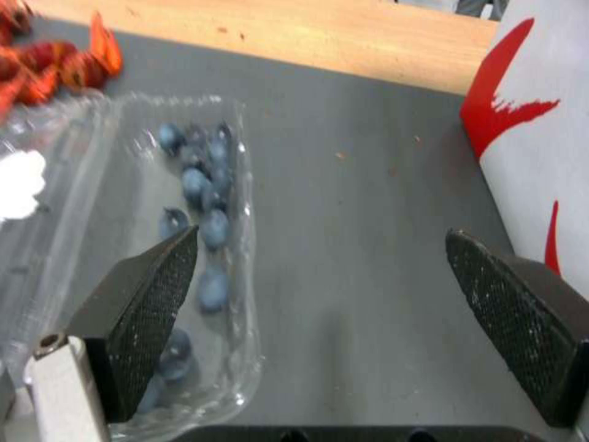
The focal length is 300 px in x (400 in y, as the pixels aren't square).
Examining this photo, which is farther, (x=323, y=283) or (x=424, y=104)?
(x=424, y=104)

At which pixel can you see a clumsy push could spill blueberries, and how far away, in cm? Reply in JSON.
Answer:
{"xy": [211, 229], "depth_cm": 19.8}

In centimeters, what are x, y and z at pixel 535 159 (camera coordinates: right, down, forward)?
(16.4, -3.4, 20.2)

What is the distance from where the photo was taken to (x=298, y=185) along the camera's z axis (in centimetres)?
25.0

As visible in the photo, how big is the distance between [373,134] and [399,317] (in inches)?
6.14

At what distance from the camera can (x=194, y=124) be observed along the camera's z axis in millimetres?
281

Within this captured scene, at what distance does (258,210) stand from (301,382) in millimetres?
103

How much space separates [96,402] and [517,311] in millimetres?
107

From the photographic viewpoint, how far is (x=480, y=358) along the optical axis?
0.183 m

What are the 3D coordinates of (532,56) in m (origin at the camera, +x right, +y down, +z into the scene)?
(0.173, -0.092, 0.215)

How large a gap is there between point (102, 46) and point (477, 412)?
408 mm

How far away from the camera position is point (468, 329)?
0.193 meters

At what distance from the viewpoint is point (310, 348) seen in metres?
0.177

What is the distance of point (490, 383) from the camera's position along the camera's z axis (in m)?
0.175

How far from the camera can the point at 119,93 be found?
0.298m

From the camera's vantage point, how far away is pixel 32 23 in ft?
1.146

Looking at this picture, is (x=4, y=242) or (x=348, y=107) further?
(x=348, y=107)
